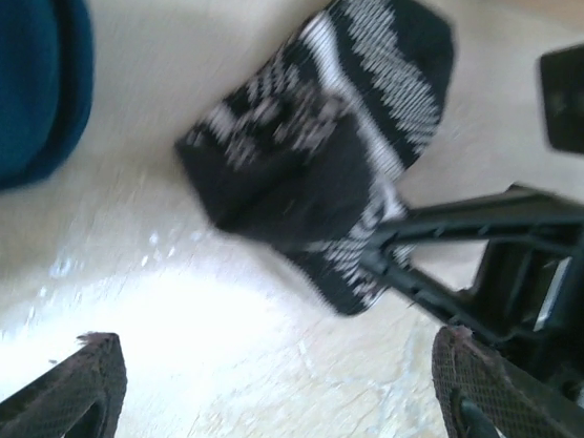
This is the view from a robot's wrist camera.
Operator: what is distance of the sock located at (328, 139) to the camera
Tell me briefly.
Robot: Its depth is about 10.0 cm.
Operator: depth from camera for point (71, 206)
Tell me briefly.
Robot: About 12.3 cm.
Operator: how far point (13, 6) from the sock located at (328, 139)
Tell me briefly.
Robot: The distance is about 7.6 cm.
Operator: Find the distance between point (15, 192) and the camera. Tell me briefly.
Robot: Roughly 11.4 cm.
